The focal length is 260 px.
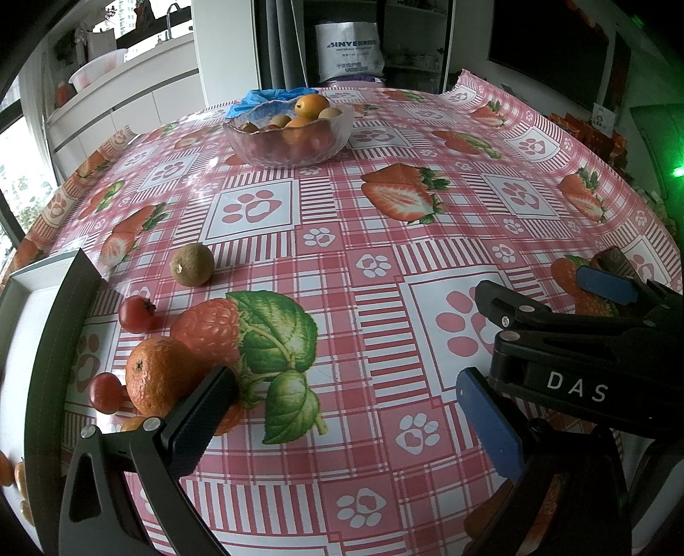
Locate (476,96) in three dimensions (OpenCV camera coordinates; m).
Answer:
(0.274, -0.408, 0.383)

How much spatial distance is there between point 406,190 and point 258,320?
154 millimetres

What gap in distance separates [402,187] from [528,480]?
21.2cm

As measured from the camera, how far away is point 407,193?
199 mm

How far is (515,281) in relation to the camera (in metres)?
0.149

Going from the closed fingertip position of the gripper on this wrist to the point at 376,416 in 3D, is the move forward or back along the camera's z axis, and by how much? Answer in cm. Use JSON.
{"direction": "back", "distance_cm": 2.6}

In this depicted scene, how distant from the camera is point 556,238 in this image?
0.585 ft

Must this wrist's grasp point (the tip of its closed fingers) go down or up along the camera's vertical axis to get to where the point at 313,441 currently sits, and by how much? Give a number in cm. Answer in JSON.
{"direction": "down", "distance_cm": 2.8}

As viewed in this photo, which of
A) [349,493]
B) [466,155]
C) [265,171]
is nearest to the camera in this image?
[349,493]

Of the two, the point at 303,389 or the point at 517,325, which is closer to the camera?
the point at 517,325

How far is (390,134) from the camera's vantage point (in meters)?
0.277

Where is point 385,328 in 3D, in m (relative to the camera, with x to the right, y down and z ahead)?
(0.020, 0.018, 0.130)

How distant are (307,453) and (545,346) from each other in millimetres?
99

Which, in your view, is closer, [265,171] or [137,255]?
[137,255]

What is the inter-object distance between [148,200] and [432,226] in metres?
0.279

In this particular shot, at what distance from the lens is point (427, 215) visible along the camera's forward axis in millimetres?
182

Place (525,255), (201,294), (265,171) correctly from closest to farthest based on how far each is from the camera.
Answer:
(201,294), (525,255), (265,171)

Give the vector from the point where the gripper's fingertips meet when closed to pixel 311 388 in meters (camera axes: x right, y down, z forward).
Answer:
(-0.015, 0.008, -0.018)

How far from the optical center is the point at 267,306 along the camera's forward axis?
138mm

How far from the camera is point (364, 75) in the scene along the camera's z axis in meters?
0.949

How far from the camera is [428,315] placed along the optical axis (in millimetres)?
134

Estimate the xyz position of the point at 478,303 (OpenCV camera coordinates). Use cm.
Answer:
(7.3, 0.6, 13.1)

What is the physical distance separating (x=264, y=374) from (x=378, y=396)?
0.175 feet

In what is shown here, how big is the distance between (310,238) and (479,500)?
176 mm

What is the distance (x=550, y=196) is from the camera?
0.221 m

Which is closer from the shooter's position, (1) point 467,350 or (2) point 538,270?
(1) point 467,350

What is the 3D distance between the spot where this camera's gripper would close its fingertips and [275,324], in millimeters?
40
